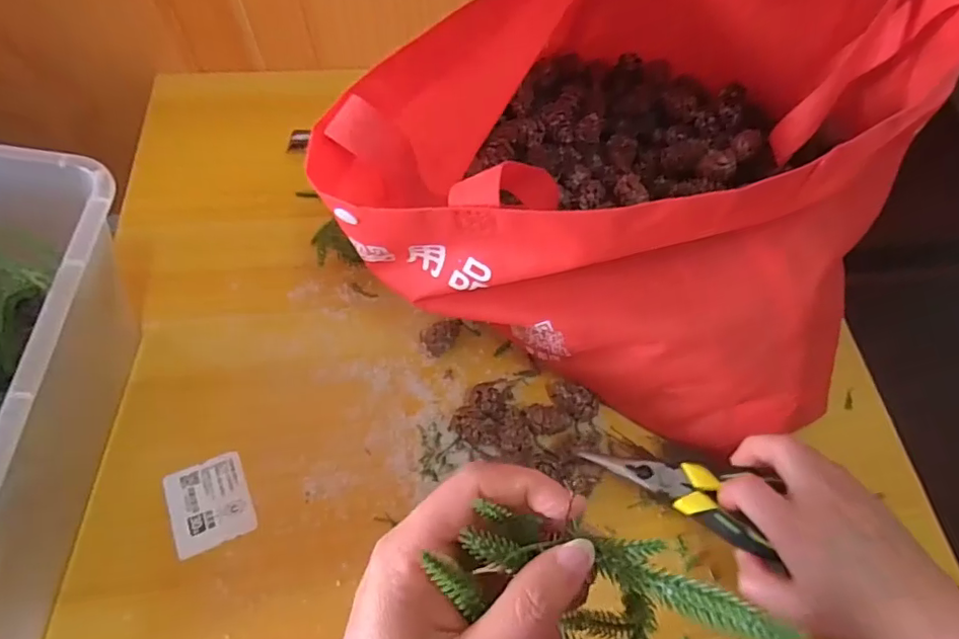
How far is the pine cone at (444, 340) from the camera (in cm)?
42.6
